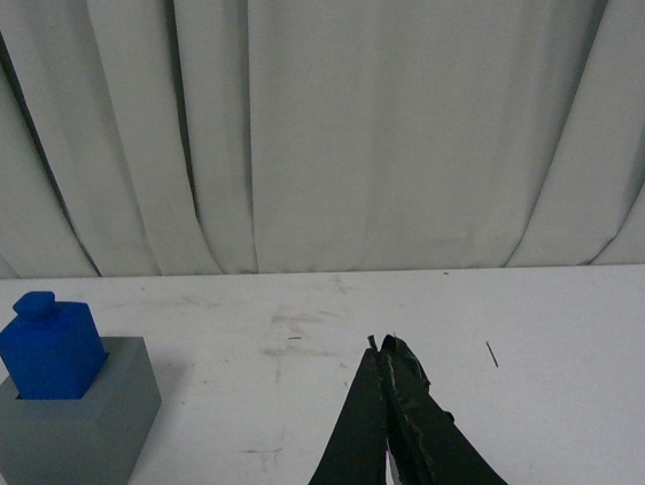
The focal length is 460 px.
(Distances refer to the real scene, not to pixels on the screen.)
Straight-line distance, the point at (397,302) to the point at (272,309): 6 inches.
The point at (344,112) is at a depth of 19 inches.
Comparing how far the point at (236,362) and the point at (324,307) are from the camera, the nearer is the point at (236,362).
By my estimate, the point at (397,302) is 22 inches from the camera.
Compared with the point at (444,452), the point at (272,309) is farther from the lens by 19 inches.
